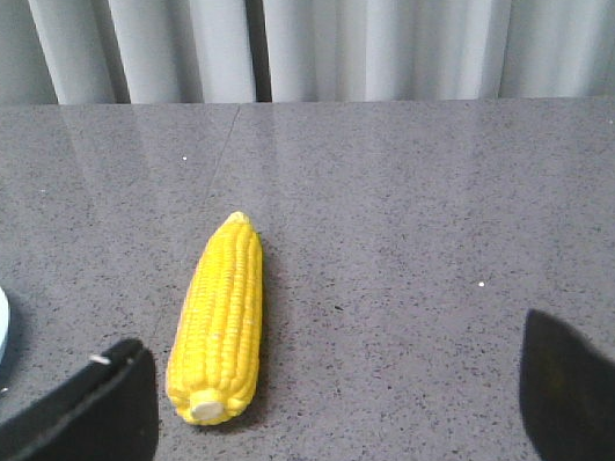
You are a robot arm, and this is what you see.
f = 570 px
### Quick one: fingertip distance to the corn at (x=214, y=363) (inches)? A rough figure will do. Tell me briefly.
About 8 inches straight-line.

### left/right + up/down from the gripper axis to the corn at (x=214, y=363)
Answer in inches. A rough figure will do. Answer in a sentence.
It's 3 inches left and 4 inches down in the gripper's frame.

